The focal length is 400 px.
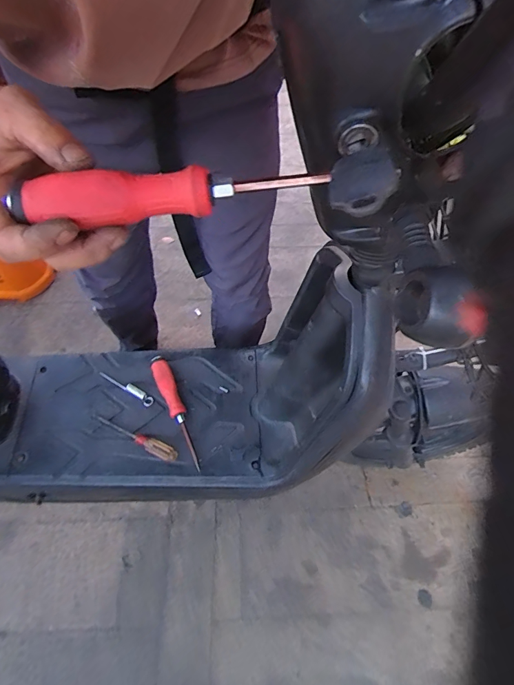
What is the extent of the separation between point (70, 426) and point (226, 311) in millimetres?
354

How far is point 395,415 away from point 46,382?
0.567 metres

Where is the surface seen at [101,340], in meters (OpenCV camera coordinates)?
(-0.439, -0.007, 1.133)

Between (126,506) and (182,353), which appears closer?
(182,353)

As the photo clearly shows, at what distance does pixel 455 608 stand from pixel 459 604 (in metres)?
0.012

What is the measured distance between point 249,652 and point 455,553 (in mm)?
457

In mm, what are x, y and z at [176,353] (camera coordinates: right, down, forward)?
(-145, 21, 726)

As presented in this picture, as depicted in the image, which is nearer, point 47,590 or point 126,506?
point 47,590

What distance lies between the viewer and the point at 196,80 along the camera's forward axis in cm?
44.6

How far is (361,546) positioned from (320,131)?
82.9 cm

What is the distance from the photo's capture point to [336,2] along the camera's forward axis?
175 millimetres

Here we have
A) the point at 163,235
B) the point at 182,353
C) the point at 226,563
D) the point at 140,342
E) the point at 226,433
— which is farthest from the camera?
the point at 163,235

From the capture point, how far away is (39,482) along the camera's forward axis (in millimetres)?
597

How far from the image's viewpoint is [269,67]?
1.552 ft

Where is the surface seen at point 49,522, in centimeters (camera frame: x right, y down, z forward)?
(-42.7, 36.9, 82.4)

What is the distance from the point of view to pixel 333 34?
0.185 m

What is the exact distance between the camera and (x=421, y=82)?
17.1 cm

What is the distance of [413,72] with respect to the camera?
170mm

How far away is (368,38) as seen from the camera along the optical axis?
6.83 inches

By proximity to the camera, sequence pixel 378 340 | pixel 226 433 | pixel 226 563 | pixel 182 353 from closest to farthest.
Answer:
1. pixel 378 340
2. pixel 226 433
3. pixel 182 353
4. pixel 226 563

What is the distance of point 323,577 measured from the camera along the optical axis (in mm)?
809

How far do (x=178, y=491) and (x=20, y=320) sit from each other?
27.90 inches

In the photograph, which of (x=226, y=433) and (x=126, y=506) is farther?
(x=126, y=506)
